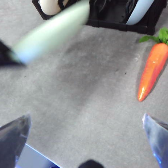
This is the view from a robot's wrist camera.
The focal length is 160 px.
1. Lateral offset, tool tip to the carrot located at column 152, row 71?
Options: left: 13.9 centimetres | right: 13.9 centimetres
right: 13.9 centimetres
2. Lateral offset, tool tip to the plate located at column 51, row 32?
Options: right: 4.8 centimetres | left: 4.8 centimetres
left: 4.8 centimetres
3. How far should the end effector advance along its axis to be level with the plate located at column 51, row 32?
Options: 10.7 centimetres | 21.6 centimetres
10.7 centimetres
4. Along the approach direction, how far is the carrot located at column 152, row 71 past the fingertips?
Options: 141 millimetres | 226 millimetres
226 millimetres
